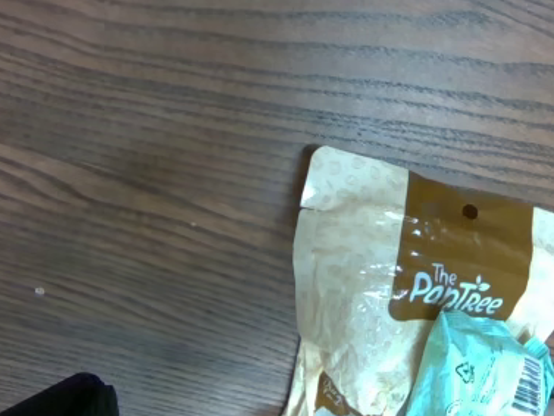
Q1. If a wipe transition reveals the image starting from the right edge, is the gripper revealed after or before the teal packet at pixel 478,400?
A1. After.

Q2. Would pushing the teal packet at pixel 478,400 toward the gripper mean moving it rightward in the camera's view?
A2. No.

Q3. If the robot turned its wrist camera as little as possible so that the tan snack bag at pixel 416,247 just slipped out of view, would it turn right or left?
A3. Left.

